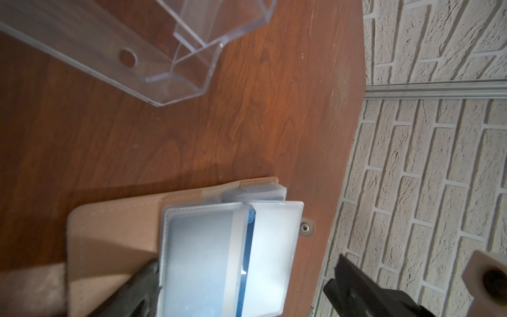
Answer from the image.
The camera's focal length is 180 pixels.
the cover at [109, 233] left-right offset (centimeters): 6.3 to the left
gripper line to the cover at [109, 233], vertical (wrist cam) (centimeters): 2.6 up
